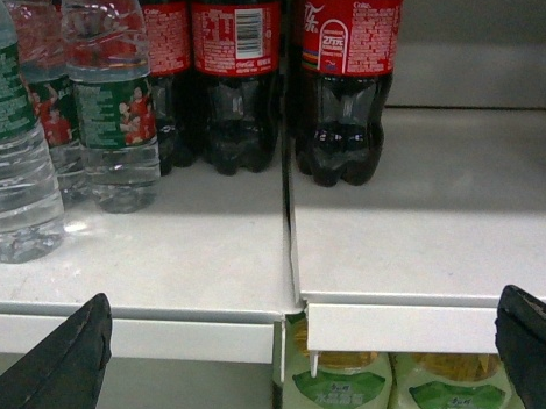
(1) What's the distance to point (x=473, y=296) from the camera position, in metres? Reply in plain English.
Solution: Point (x=473, y=296) sits about 0.302 m away.
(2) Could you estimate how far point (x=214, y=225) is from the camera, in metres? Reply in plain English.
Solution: That's 0.386 m.
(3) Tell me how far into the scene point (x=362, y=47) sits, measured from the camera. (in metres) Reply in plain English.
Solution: Close to 0.362 m.
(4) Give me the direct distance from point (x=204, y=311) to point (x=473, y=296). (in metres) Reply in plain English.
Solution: ~0.173 m
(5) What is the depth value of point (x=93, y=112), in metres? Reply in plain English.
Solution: It's roughly 0.346 m from the lens.
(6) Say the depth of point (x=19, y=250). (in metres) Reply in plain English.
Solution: Around 0.329 m.
